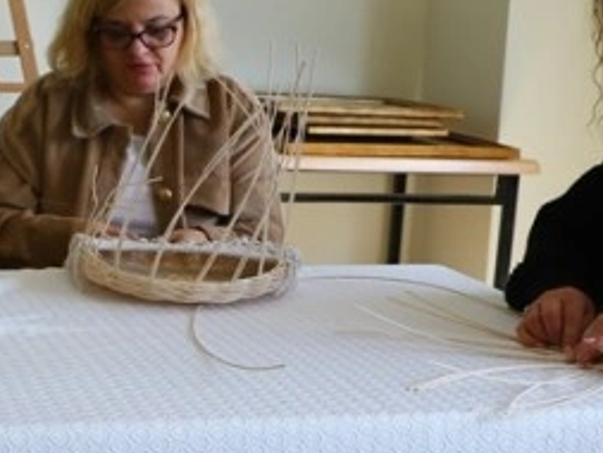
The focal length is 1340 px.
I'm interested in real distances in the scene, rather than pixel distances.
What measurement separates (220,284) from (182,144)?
65 cm

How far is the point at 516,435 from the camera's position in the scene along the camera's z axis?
1403 millimetres

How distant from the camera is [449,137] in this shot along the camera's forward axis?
3.81 metres

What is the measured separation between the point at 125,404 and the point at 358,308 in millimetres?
570

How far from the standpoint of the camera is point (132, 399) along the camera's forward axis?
53.1 inches

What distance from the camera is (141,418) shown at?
129 cm

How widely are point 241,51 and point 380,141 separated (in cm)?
60

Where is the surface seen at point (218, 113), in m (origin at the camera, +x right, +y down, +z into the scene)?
(-0.15, -0.20, 2.42)

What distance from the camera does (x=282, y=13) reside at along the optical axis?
3985mm

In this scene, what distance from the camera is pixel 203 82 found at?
243 centimetres

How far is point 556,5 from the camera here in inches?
149

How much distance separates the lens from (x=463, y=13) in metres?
3.96

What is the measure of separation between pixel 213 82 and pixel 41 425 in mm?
1288

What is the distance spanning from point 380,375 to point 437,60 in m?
2.70

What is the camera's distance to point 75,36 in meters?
2.37

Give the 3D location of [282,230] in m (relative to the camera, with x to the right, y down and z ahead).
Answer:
(-0.04, 0.01, 2.42)

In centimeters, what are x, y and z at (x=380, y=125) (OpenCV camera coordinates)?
(20, -27, 367)

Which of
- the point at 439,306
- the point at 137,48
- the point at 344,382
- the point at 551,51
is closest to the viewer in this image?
the point at 344,382

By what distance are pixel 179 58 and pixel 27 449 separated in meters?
1.27

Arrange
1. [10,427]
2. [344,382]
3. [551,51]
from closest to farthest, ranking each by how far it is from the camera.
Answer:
[10,427], [344,382], [551,51]

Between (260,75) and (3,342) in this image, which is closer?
(3,342)

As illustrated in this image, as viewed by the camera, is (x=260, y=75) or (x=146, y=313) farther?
(x=260, y=75)

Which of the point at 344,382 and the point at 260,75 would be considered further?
the point at 260,75
